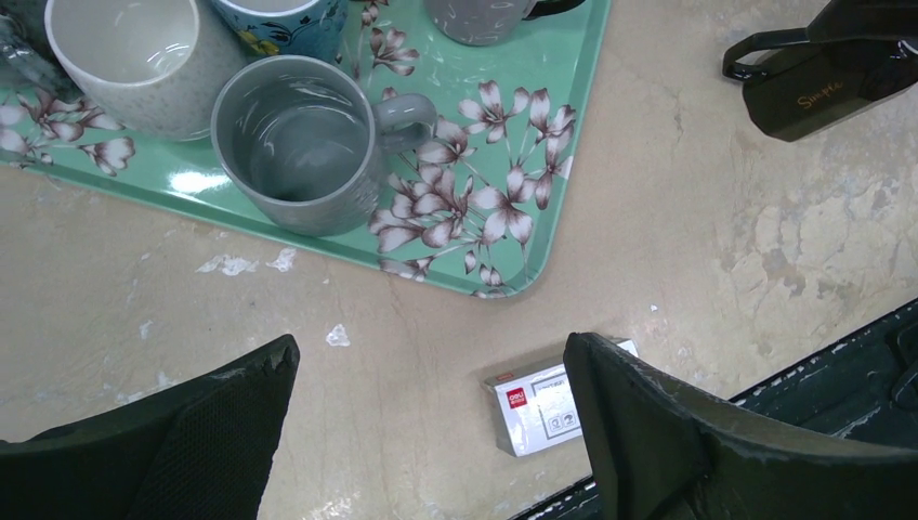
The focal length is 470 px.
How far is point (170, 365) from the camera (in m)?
0.325
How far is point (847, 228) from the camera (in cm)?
41.7
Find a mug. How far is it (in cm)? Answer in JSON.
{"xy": [304, 138], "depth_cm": 34.4}
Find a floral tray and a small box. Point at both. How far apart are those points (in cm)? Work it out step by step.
Floral tray: at (457, 233), depth ≈ 35.9 cm
Small box: at (537, 421), depth ≈ 32.6 cm
Difference across the image ≈ 14.6 cm
Depth difference = 35.9 - 32.6 = 3.3 cm
Straight-line distance = √(difference across the image² + depth difference²) = √(14.6² + 3.3²) = 15.0 cm
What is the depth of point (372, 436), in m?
0.342
